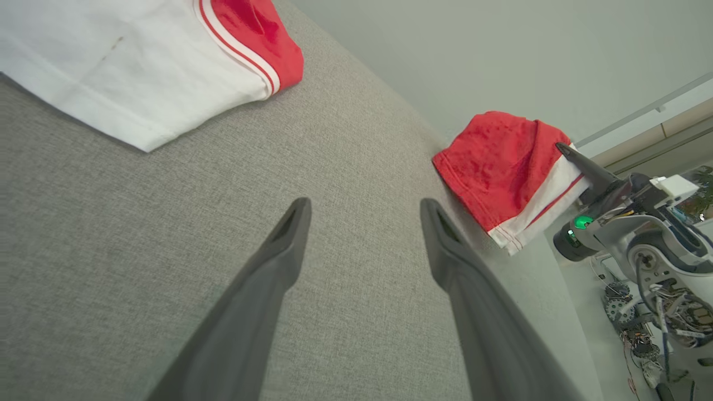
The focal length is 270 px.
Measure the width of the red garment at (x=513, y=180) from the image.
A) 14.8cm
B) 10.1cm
A
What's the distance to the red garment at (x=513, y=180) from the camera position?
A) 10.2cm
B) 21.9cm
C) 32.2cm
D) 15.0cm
C
